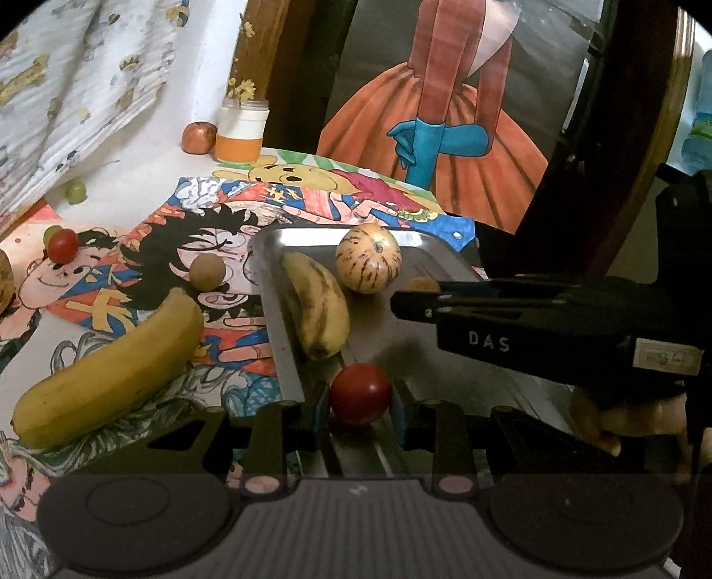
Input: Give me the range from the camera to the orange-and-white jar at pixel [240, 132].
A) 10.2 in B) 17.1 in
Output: B
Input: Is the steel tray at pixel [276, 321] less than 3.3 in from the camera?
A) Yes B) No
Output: B
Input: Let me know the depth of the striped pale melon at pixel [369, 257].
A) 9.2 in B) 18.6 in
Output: A
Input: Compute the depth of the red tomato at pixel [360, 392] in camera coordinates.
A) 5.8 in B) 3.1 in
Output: A
